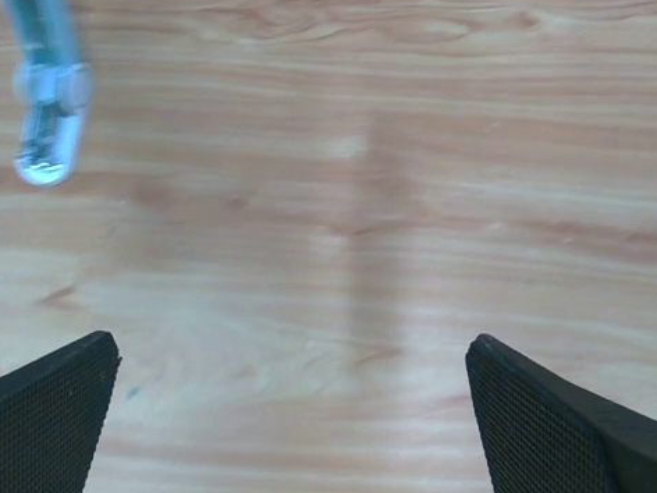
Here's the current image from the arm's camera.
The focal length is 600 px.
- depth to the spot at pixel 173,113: 0.328 meters
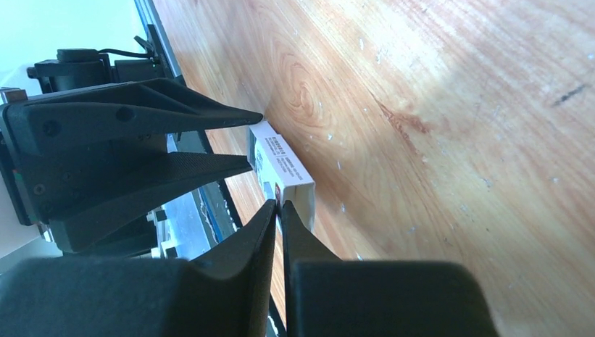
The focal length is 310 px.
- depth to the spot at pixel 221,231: 0.363 meters
